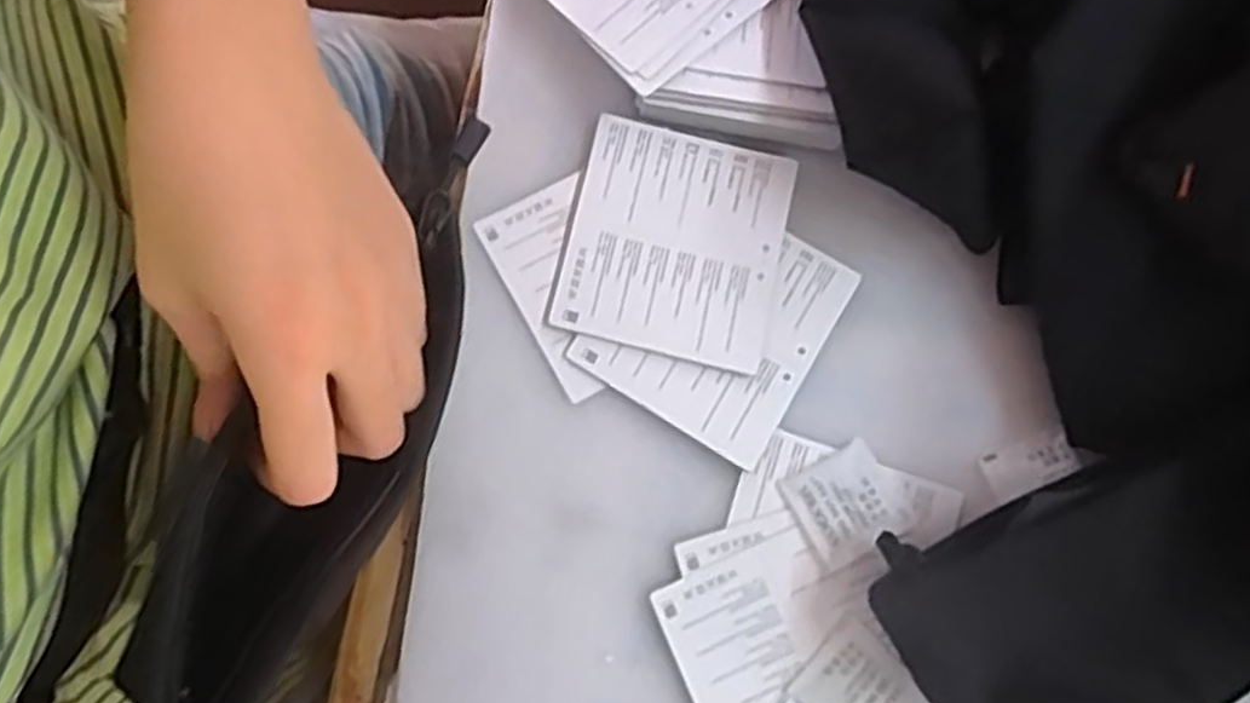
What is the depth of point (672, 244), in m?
0.402
